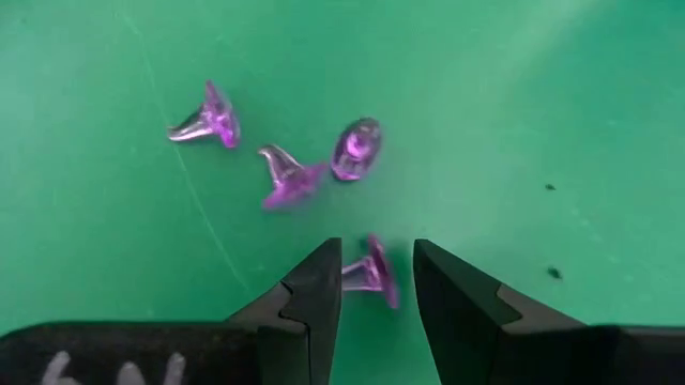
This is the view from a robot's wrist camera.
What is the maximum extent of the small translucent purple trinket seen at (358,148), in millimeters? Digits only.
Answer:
25
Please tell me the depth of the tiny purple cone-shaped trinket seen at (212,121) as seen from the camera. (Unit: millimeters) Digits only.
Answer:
120
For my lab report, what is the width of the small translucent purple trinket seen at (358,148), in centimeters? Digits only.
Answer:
1.5
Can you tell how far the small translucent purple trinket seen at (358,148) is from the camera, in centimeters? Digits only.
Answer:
12.3
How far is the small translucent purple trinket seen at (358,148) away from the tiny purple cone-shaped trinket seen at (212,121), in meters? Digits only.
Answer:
0.051
